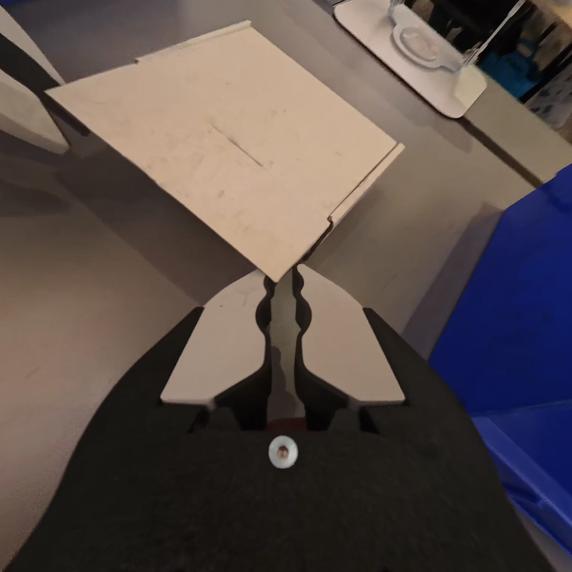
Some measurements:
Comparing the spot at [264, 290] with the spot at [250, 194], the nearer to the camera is the spot at [264, 290].
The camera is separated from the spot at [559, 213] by 19 centimeters.
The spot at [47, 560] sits 4 centimeters from the camera.
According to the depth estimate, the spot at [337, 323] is 9 centimeters from the camera.
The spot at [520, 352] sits 12 centimeters from the camera.
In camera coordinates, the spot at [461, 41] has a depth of 149 centimeters.
